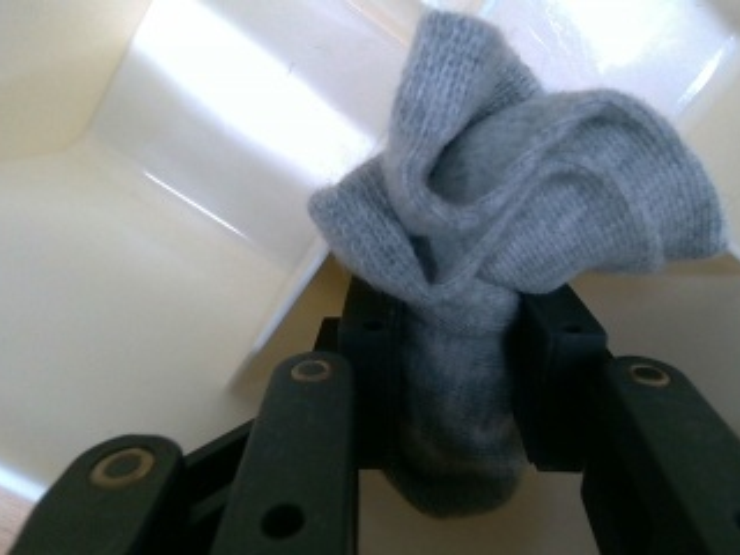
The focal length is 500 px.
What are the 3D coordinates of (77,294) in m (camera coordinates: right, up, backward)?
(-0.046, -0.003, -0.082)

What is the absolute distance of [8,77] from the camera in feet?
0.277

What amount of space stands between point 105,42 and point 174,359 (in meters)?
0.065

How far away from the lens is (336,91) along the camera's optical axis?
0.112 metres

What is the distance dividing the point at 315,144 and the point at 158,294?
0.156ft

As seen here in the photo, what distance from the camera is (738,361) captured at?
69 millimetres

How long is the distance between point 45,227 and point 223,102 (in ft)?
0.147

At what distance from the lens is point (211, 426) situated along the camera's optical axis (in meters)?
0.074

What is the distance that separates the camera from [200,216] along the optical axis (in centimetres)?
12.1

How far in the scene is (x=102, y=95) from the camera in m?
0.114

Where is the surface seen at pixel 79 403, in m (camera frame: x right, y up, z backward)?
(-0.036, -0.016, -0.066)

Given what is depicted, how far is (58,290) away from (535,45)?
0.103m

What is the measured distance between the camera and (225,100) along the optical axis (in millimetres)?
114

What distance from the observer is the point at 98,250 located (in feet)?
0.312

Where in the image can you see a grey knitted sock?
(519, 202)

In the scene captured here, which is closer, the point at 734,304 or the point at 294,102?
the point at 734,304

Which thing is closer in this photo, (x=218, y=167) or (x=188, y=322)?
(x=188, y=322)
